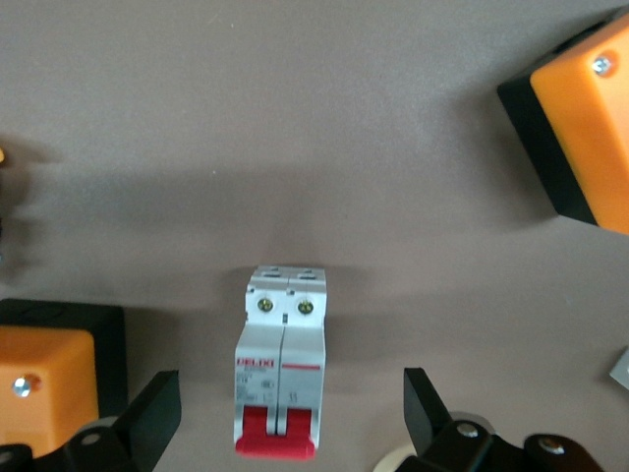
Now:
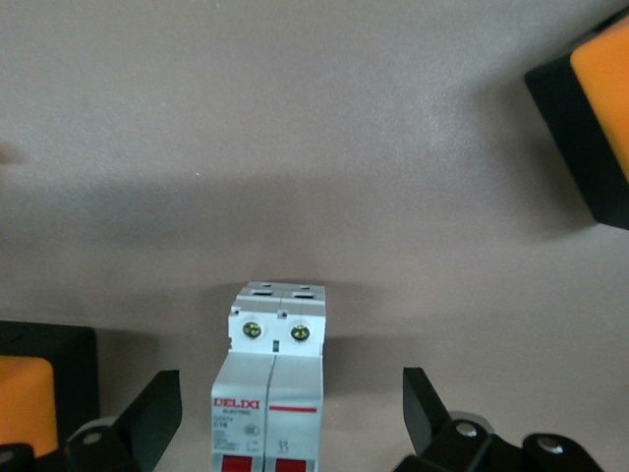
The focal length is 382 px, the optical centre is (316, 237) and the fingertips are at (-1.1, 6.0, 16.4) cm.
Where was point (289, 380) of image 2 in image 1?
[297, 345]
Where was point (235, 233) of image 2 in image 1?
[246, 223]
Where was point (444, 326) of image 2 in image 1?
[428, 304]
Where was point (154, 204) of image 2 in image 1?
[176, 198]
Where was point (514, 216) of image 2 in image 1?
[488, 209]
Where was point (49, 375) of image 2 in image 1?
[90, 344]
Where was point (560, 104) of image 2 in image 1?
[526, 115]
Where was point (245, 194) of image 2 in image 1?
[255, 189]
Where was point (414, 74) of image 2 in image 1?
[402, 86]
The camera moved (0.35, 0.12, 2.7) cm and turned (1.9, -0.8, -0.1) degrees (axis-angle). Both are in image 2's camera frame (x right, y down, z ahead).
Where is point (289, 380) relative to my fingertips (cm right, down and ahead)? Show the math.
Same point in image 1: (297, 345)
Lens distortion: small
Without the rotation = (297, 345) rotated by (-1.9, 0.8, 0.1) degrees = (302, 359)
Shift in y = 359 - 380 = -21 px
Pixels from centre = 359 - 237 = 122 px
Depth = (focal length * move down - pixels from centre * move ahead) / shift = (382 * 0.12 - 122 * 2.7) / (-21) = (45.84 - 329.4) / (-21) = -283.56 / (-21) = 13.5 cm
Right of the camera = (x - centre x) * depth / focal length = (289 - 316) * 13.5 / 382 = -1.0 cm
Down from the camera = (y - centre y) * depth / focal length = (380 - 237) * 13.5 / 382 = 5.1 cm
Offset = (right, down, depth) - fingertips = (-1.0, 5.1, 13.5) - (-1.1, 6.0, 16.4) = (0.1, -0.9, -2.9) cm
Is that point where the fingertips would close? maybe
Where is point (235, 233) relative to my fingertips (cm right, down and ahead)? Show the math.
Same point in image 1: (246, 223)
Lens distortion: small
Without the rotation = (246, 223) rotated by (-1.9, 0.8, 0.1) degrees = (252, 236)
Shift in x = 252 - 235 = 17 px
Pixels from centre = 252 - 316 = -64 px
Depth = (focal length * move right - pixels from centre * move ahead) / shift = (382 * 0.35 - (-64) * 2.7) / 17 = (133.7 - (-172.8)) / 17 = 306.5 / 17 = 18.0 cm
Right of the camera = (x - centre x) * depth / focal length = (235 - 316) * 18.0 / 382 = -3.8 cm
Down from the camera = (y - centre y) * depth / focal length = (233 - 237) * 18.0 / 382 = -0.2 cm
Offset = (right, down, depth) - fingertips = (-3.8, -0.2, 18.0) - (-1.1, 6.0, 16.4) = (-2.7, -6.2, 1.6) cm
Is that point where the fingertips would close? no
